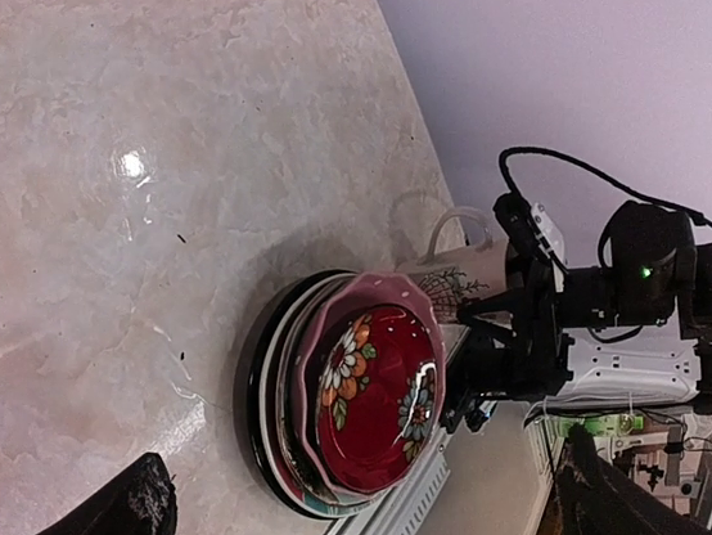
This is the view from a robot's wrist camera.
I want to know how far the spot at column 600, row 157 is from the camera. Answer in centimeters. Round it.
Approximately 58 centimeters.
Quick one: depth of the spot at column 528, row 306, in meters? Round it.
Approximately 0.38 meters.
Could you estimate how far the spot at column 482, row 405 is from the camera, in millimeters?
Approximately 658 millimeters.
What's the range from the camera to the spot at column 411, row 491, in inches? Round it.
Approximately 19 inches.
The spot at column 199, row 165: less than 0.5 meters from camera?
Yes.
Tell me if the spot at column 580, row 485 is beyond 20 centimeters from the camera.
No.
